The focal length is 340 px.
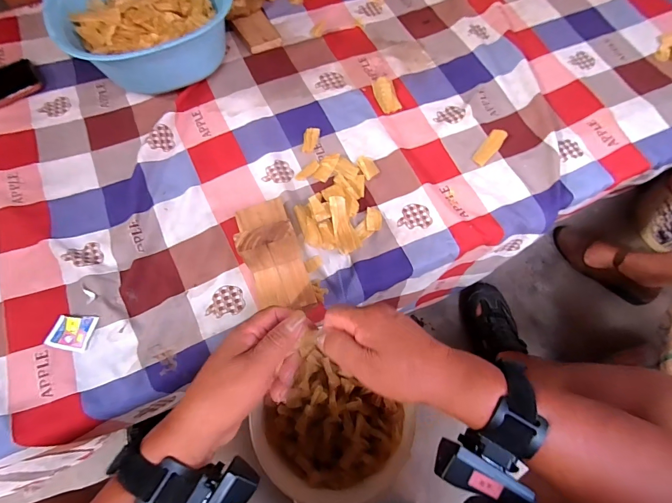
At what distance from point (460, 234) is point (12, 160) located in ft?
2.250

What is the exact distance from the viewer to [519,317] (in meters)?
0.810

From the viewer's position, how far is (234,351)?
11.51 inches

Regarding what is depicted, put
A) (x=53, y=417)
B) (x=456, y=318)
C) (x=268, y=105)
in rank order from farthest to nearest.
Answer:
1. (x=456, y=318)
2. (x=268, y=105)
3. (x=53, y=417)

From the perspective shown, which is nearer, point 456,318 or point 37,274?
point 37,274

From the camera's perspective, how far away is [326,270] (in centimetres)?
46.2

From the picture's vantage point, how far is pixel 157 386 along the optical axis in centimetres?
41.3

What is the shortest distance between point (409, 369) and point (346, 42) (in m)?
0.591

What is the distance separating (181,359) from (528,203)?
0.525m

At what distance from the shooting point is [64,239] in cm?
48.0

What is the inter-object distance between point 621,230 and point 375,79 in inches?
30.05

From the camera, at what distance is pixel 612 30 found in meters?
0.629

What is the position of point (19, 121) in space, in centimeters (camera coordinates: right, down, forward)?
(-50.5, -20.7, 54.8)

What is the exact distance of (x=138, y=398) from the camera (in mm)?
407

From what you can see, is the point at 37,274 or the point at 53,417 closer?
the point at 53,417

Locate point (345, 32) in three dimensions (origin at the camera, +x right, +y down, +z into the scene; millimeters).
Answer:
(17, -401, 630)

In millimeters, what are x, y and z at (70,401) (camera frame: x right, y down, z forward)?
(-313, 177, 406)

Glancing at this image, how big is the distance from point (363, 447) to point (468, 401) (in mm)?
358

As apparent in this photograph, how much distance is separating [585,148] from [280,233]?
49.5 cm

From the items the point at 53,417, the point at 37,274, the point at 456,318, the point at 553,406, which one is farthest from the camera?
the point at 456,318

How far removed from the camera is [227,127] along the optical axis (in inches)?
21.97

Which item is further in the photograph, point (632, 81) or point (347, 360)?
point (632, 81)

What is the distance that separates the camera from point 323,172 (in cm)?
52.4
